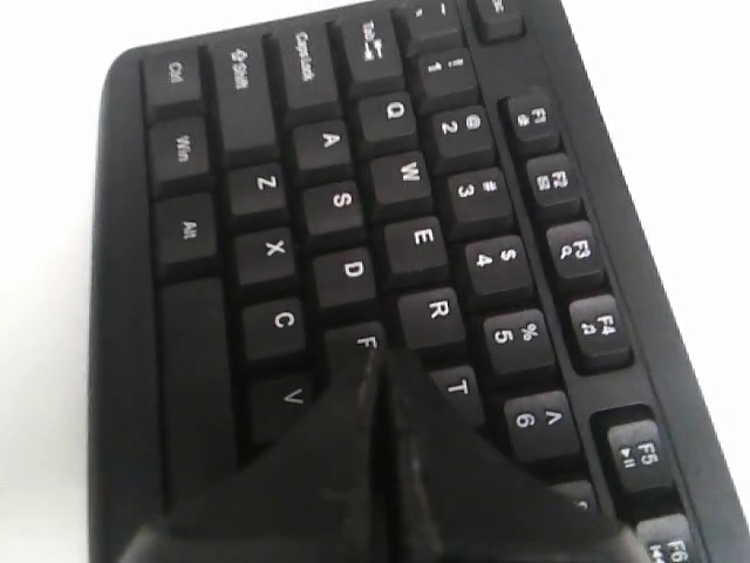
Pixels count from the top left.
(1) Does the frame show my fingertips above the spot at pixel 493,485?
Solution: Yes.
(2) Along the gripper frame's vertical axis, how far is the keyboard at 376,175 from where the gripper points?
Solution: Up by 1.6 in.
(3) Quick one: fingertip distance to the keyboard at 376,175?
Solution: 2.5 in.
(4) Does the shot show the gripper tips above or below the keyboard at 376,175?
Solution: Below.
